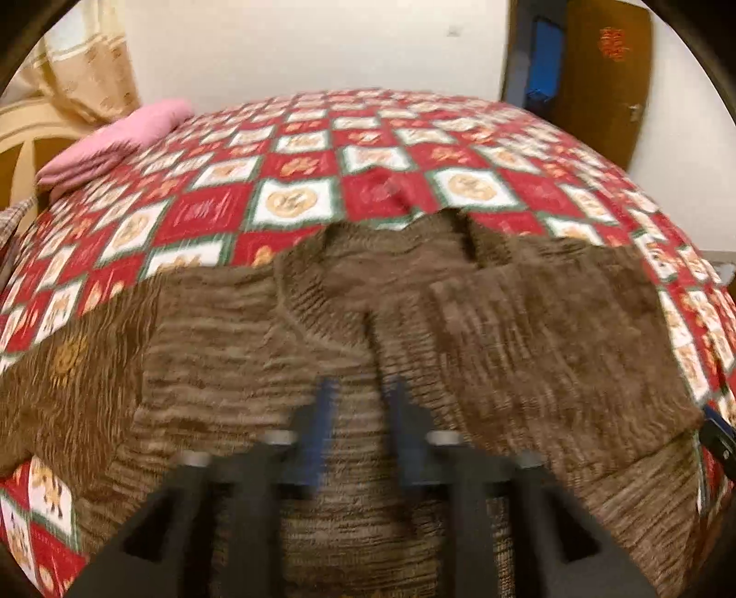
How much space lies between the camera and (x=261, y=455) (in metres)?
0.075

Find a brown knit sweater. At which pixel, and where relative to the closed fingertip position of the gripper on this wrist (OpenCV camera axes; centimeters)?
(368, 322), offset (0.5, -3.0, 2.9)

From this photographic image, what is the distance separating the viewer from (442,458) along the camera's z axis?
0.244 ft

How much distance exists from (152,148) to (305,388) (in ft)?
2.738

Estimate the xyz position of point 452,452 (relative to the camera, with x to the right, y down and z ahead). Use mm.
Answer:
(28, 42, 75)

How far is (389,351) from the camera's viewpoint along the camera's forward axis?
14.3 cm

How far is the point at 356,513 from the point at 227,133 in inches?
25.74

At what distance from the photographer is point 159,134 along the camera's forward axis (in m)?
0.565

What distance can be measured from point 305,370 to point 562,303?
16.8cm

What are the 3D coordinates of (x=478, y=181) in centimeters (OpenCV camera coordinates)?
(13.3, -14.9, 27.2)

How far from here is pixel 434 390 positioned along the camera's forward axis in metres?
0.128

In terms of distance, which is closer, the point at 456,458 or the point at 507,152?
the point at 456,458

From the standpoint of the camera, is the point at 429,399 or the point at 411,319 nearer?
the point at 429,399

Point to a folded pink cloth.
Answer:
[115,137]

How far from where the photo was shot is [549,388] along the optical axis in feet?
0.395

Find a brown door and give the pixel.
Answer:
(598, 77)

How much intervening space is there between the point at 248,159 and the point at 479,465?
0.413 m

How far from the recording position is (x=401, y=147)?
1.138 ft

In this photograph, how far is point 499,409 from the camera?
117mm

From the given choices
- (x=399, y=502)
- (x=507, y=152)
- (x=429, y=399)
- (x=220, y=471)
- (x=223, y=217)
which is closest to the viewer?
(x=220, y=471)
